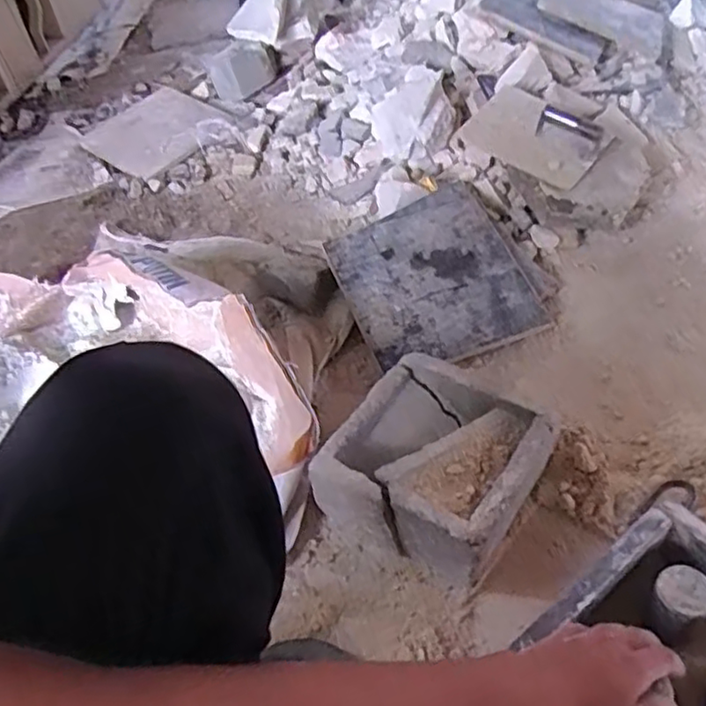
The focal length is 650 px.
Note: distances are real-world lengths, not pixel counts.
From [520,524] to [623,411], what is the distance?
21.0 centimetres

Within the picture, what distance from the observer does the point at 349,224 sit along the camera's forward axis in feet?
3.569

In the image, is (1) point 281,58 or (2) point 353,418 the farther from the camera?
(1) point 281,58

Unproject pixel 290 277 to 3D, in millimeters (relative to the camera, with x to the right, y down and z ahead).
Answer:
(-90, -109, 942)

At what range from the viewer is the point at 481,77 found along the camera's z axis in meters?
1.184

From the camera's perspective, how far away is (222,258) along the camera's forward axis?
3.504ft

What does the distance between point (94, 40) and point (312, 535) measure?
1.596 meters

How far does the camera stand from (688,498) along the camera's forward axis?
68.4 centimetres

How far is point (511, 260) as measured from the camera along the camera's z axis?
3.064 feet

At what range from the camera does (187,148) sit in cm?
129.8

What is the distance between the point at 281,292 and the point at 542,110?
1.625ft

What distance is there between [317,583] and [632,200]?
0.715 meters

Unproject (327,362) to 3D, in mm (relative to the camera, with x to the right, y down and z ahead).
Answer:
(-35, 13, 894)

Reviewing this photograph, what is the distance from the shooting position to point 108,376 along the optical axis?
0.310 m

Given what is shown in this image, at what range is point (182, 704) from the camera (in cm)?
26.6

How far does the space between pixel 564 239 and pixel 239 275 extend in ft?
1.676

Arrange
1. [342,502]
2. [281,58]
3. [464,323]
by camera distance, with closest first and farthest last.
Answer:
1. [342,502]
2. [464,323]
3. [281,58]

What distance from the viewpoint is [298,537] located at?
2.434ft

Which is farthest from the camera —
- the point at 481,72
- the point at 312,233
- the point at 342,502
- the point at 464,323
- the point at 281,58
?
the point at 281,58

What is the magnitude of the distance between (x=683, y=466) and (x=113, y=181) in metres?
1.089

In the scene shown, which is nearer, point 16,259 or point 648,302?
point 648,302

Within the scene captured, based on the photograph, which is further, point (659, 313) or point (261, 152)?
point (261, 152)

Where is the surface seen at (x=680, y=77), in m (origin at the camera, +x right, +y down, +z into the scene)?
(0.622, -0.521, 1.231)
